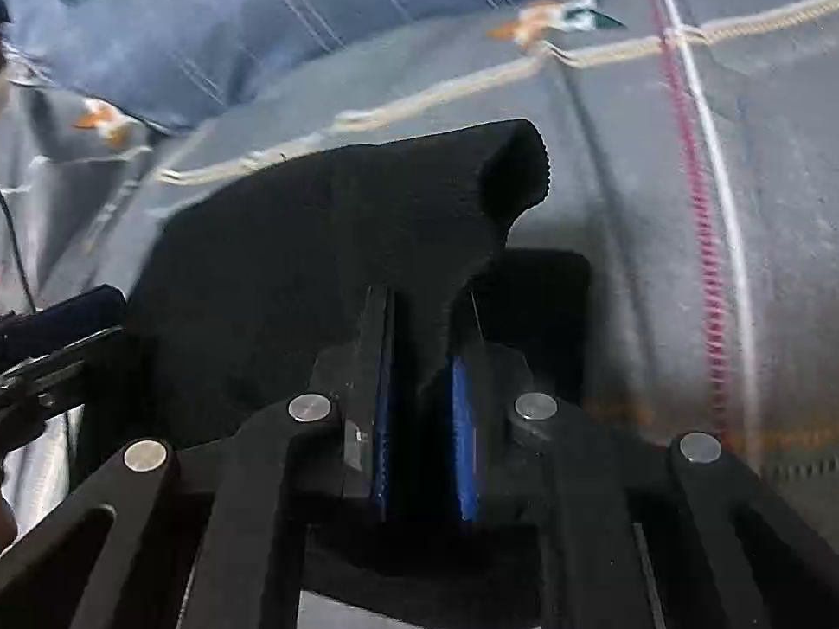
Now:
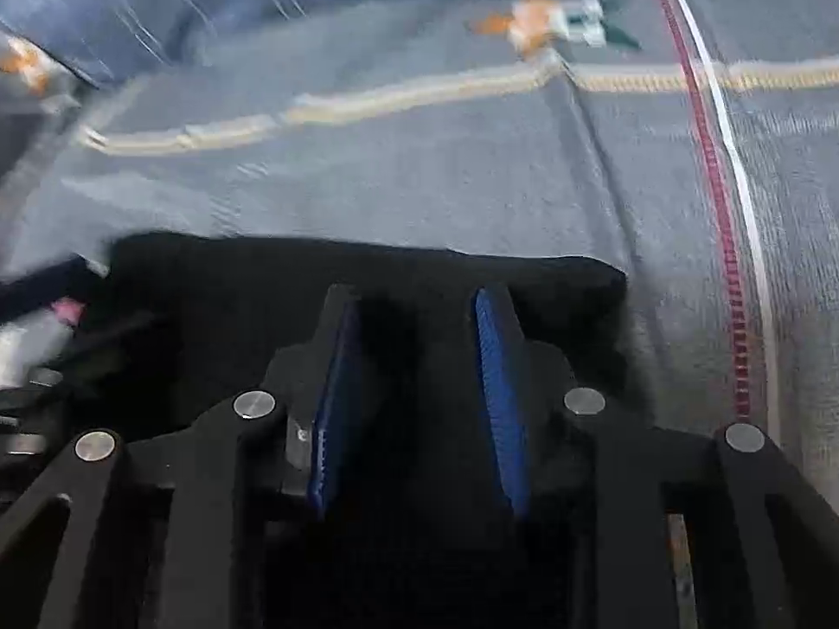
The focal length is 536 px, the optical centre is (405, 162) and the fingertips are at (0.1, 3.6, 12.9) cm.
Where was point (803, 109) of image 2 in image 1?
[769, 48]
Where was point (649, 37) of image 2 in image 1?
[632, 16]
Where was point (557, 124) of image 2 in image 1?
[548, 99]
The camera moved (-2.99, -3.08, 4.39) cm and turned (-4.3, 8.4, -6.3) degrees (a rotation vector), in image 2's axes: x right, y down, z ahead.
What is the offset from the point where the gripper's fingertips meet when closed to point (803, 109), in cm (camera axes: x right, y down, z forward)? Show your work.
Match in image 1: (769, 48)
Lens distortion: too large to triangulate
Depth by eye ≈ 19.8 cm
Right of the camera ≈ 18.6 cm
Down from the camera ≈ -2.5 cm
From the fingertips = (right, down, depth) - fingertips = (18.6, -2.5, 19.8) - (0.1, 3.6, 12.9) = (18.5, -6.1, 6.9) cm
Between the fingers? no
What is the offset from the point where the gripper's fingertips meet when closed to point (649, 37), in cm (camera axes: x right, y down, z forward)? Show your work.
Match in image 1: (632, 16)
Lens distortion: large, but it has little effect on this depth
With the camera's turn undone = (632, 16) rotated by (4.3, -8.4, 6.3) degrees = (564, 2)
Disparity in x = 564 - 649 = -85 px
Pixels from centre = 564 - 405 = 159 px
Depth = (focal length * move right - pixels from centre * move ahead) / disparity = (536 * (-2.99) - 159 * 4.39) / (-85) = (-1602.64 - 698.01) / (-85) = -2300.65 / (-85) = 27.1 cm
Right of the camera ≈ 13.6 cm
Down from the camera ≈ -7.0 cm
From the fingertips = (right, down, depth) - fingertips = (13.6, -7.0, 27.1) - (0.1, 3.6, 12.9) = (13.5, -10.6, 14.2) cm
Between the fingers? no
